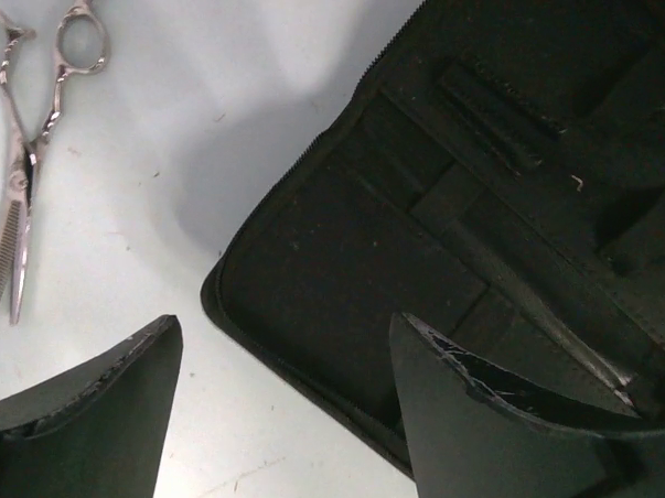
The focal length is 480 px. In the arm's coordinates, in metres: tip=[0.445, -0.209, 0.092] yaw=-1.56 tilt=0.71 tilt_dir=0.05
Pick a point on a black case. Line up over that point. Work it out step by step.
Black case: pixel (507, 204)
Spot straight below the gripper: (289, 292)
Error right in the picture ≈ 0.093 m
Error up in the picture ≈ 0.035 m
Picture right, in the arm's axes = (cos(yaw), sin(yaw)) = (cos(-1.56), sin(-1.56)) = (0.011, -1.000)
Picture up, in the arm's axes = (-sin(yaw), cos(yaw)) = (1.000, 0.011)
Move = error right · picture right + error up · picture up = 0.093 · (0.011, -1.000) + 0.035 · (1.000, 0.011) = (0.036, -0.093) m
New position = tip + move = (0.445, -0.209) + (0.036, -0.093) = (0.481, -0.302) m
Length of the move = √(0.036² + (-0.093)²) = 0.100 m
Lined up already (within 0.02 m)? 0.100 ≥ 0.02, so no
